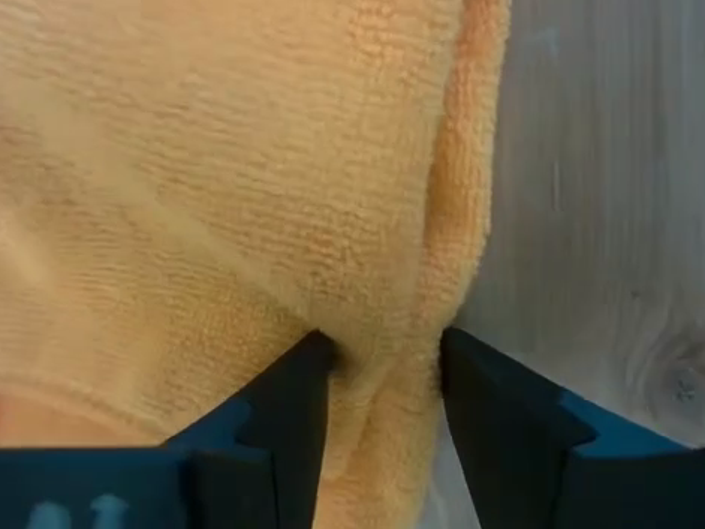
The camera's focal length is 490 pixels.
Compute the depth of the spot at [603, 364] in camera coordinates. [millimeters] approx. 103 millimeters
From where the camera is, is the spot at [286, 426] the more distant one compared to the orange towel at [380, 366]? nope
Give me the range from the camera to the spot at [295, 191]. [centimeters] approx. 10.0 centimeters
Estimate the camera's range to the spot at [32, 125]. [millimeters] approx. 105 millimeters
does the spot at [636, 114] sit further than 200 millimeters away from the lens nope
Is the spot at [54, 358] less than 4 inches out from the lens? nope
